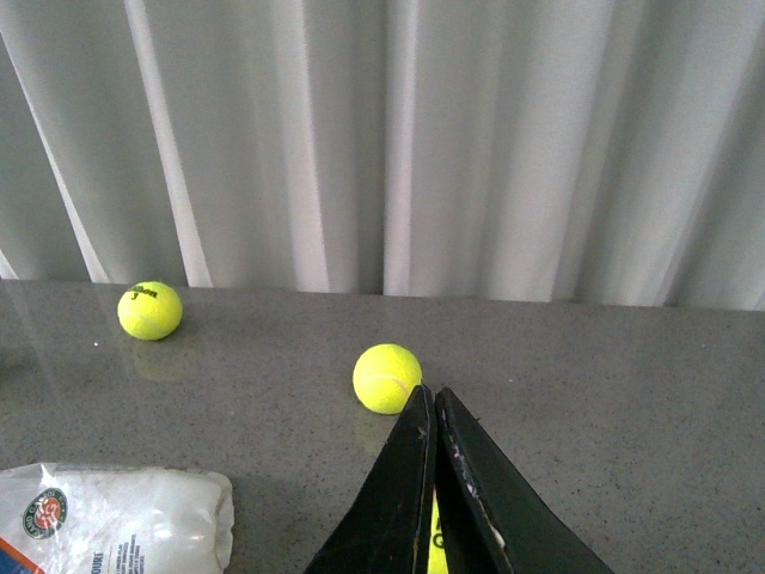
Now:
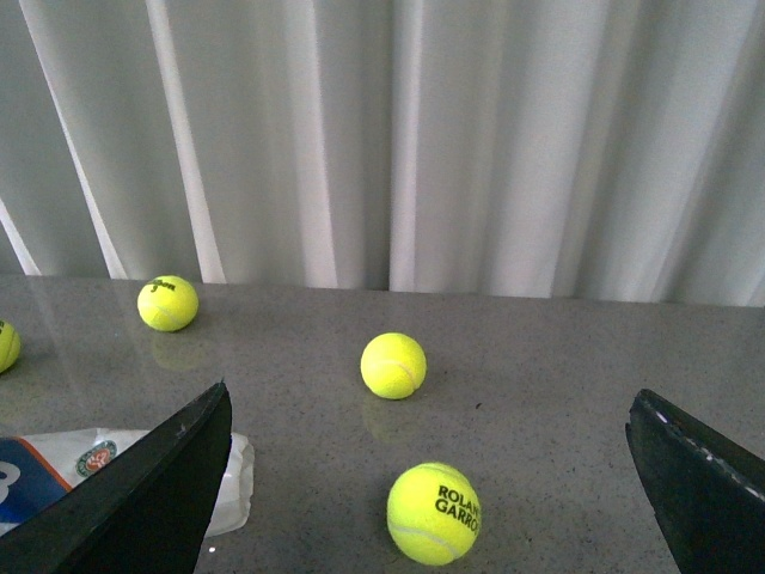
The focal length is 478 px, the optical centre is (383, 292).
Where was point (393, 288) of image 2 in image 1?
[388, 292]
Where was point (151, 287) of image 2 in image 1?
[131, 294]
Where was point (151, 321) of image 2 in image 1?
[132, 329]
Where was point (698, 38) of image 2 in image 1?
[709, 31]
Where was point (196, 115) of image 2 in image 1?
[178, 112]
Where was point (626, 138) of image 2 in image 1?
[631, 136]
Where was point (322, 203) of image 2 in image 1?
[312, 205]
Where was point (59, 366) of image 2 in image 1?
[33, 379]
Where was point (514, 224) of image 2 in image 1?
[513, 226]
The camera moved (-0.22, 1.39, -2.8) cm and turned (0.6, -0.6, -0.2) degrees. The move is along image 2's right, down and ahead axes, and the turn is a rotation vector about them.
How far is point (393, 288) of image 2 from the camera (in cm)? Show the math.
In image 1: (388, 292)
Lens distortion: small
Without the rotation = (388, 292) rotated by (-0.6, 0.6, 0.2) degrees = (393, 297)
Disparity in y = 297 − 288 = 9 px, too small to triangulate
Depth by eye ≈ 72.6 cm
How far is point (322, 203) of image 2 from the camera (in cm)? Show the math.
In image 1: (312, 205)
Lens distortion: small
Without the rotation = (312, 205) rotated by (-0.6, 0.6, 0.2) degrees = (318, 210)
Disparity in y = 210 − 203 = 7 px, too small to triangulate
Depth by eye ≈ 64.0 cm
